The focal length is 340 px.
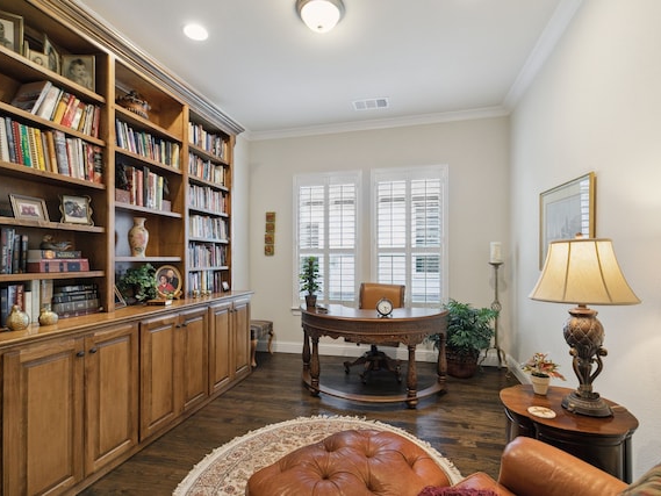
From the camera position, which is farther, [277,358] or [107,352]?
[277,358]

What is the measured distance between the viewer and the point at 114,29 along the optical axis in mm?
2455

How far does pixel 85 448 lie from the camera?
1.93 m

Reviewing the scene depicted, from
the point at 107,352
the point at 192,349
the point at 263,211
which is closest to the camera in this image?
the point at 107,352

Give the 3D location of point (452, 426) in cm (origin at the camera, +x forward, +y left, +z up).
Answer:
(257, -93, -136)

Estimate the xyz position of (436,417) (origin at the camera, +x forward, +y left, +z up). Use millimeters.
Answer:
(2730, -854, -1364)

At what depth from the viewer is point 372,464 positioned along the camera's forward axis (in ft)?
4.77

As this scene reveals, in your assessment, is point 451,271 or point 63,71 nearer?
point 63,71

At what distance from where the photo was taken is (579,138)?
2227 mm

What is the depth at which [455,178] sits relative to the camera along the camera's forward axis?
409cm

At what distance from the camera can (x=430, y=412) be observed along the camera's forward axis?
281 centimetres

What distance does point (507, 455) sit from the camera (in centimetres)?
122

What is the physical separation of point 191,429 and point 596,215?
10.2 feet

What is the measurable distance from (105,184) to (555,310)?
337cm

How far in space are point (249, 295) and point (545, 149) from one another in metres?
3.09

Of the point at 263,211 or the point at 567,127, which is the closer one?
the point at 567,127

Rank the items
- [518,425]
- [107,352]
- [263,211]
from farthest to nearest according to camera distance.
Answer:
[263,211] → [107,352] → [518,425]

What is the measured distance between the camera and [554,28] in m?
2.47

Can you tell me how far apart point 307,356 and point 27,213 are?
2430mm

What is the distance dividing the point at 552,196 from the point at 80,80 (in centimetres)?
345

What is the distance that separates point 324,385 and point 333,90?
9.82 ft

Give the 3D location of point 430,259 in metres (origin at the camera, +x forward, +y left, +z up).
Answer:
(4.16, -1.23, -0.14)

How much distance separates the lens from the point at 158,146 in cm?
292
